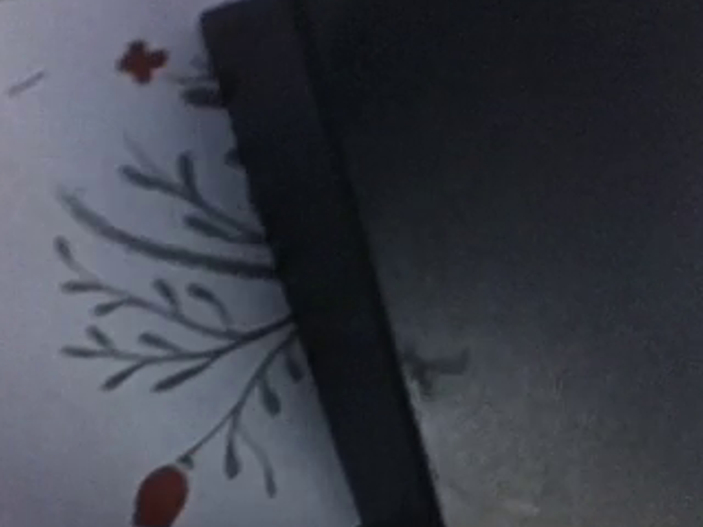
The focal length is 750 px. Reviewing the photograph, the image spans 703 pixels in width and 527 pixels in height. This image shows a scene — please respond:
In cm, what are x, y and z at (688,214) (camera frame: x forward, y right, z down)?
(6.2, 3.0, -0.5)

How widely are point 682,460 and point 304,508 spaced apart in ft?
0.137

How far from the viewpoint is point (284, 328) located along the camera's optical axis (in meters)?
0.075

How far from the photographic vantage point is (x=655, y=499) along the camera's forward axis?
0.232ft

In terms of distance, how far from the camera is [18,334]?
0.210ft

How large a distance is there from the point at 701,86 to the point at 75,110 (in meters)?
0.055

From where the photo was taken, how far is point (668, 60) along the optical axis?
5.7 cm

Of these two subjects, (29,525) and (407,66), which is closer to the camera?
(407,66)

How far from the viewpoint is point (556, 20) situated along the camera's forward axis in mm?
52

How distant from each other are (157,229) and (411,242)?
2.7cm

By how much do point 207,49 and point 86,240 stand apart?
0.067 ft

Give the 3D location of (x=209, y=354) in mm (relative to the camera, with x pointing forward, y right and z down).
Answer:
(73, -14, 9)

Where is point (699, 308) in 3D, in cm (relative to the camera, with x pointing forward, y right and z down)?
(6.6, 3.3, 0.4)

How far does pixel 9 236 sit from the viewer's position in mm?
62

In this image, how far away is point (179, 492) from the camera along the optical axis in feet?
0.245

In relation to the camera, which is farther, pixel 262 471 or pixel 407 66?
pixel 262 471

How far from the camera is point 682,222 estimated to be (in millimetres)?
62

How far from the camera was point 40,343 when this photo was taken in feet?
0.214

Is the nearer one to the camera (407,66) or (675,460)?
(407,66)

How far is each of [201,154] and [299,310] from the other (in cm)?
1.7
